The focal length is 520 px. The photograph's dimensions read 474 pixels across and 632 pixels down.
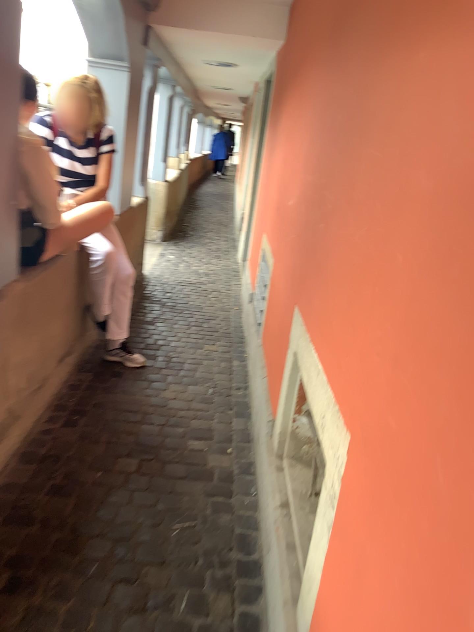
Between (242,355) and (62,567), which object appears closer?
(62,567)

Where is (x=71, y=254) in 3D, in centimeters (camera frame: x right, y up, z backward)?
(-81, 27, -257)

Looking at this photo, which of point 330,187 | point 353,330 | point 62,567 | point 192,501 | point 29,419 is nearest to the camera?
point 353,330

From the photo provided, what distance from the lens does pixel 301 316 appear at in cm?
164

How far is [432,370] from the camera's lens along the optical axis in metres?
0.67

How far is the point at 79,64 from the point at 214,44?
2.01 meters

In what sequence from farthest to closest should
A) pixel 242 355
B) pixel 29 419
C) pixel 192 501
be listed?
pixel 242 355, pixel 29 419, pixel 192 501

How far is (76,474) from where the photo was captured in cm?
205

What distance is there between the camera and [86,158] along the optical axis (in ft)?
9.04

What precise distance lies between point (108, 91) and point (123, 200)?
2.42 ft

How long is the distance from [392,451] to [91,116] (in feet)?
8.01

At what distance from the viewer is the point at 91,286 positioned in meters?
2.89

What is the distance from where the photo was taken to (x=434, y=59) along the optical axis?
81cm

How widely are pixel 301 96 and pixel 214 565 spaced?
6.17ft

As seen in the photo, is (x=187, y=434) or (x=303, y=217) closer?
(x=303, y=217)

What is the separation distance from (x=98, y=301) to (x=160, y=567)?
167cm

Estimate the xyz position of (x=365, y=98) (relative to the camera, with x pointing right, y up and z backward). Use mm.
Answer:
(295, 480, -1195)

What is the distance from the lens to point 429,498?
64cm

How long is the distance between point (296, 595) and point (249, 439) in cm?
102

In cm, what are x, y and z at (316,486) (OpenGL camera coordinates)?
(23, -52, -152)

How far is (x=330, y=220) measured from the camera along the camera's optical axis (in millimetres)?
1422

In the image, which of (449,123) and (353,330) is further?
(353,330)

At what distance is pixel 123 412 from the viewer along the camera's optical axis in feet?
8.34
